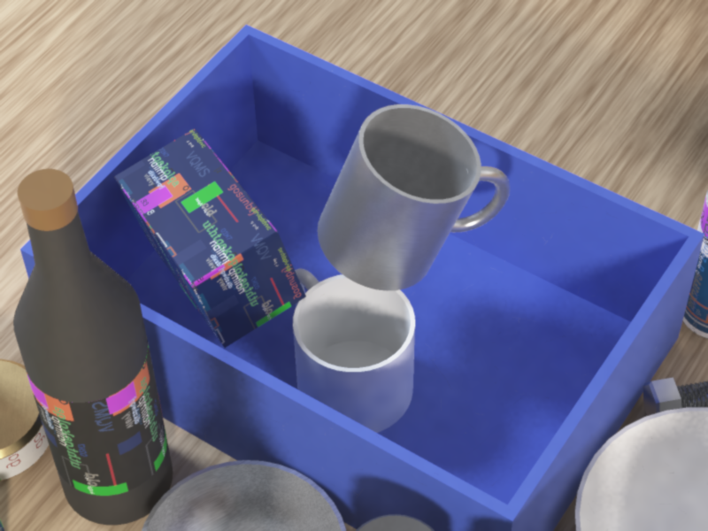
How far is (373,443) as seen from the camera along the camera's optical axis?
0.958 meters

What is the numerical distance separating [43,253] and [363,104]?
0.360m

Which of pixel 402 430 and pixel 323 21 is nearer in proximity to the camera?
pixel 402 430

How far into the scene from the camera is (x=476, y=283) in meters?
1.181

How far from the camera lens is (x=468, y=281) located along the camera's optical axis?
3.879 ft

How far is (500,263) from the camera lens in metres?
1.193

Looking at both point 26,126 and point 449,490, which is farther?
point 26,126

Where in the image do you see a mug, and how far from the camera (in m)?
(355, 340), 1.145 m

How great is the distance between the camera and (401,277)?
106.6cm

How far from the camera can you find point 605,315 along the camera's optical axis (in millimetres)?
1161

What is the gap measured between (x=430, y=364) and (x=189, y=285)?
207 millimetres

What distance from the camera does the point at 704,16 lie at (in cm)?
136.3

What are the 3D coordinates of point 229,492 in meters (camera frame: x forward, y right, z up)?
(1.053, -0.083, -0.152)

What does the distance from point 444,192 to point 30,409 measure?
0.321 m

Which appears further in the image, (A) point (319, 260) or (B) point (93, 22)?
(B) point (93, 22)

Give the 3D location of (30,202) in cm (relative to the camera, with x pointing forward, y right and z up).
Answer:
(84.3, -17.3, 3.4)

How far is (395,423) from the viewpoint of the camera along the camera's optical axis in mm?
1105

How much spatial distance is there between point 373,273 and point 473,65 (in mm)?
333
